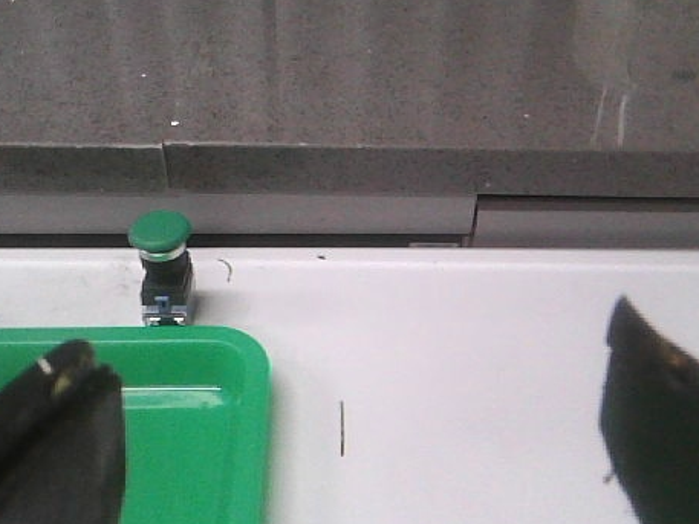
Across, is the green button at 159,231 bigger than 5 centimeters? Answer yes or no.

no

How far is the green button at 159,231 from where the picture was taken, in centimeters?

About 46.9 centimeters.

